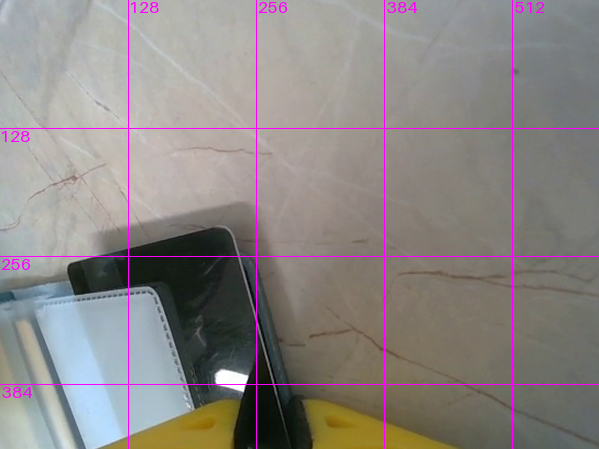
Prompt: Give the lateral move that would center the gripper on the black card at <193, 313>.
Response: 1.7 centimeters to the left

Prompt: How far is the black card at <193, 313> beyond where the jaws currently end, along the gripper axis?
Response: approx. 1.1 centimeters

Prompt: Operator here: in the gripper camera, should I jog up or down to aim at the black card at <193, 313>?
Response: up

